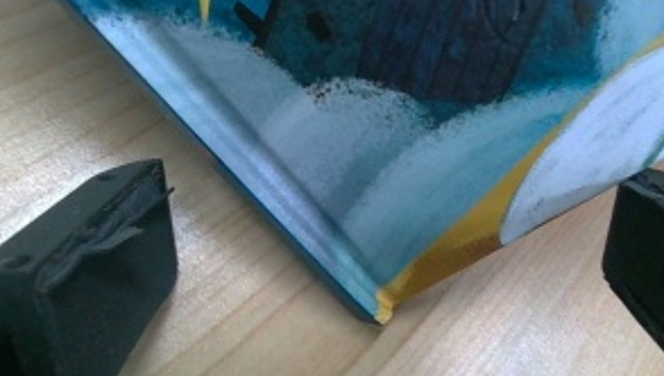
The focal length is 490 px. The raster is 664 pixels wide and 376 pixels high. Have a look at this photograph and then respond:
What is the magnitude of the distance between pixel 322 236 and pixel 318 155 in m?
0.018

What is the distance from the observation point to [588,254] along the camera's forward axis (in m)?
0.132

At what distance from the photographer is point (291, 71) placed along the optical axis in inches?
3.77

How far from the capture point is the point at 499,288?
12.0 cm

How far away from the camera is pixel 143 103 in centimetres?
11.0

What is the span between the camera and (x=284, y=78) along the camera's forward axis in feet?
0.318

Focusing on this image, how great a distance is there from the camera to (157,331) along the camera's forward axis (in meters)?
0.094

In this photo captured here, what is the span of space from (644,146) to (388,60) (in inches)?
1.82

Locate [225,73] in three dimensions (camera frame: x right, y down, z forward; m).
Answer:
(-0.021, -0.023, 0.100)

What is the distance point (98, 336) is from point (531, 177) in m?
0.075

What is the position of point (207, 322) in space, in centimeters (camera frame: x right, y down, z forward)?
(-2.4, 2.6, 9.7)

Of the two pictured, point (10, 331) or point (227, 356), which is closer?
point (10, 331)

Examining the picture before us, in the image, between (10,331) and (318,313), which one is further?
(318,313)

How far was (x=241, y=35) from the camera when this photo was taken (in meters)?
0.096

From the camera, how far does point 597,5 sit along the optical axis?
75 millimetres
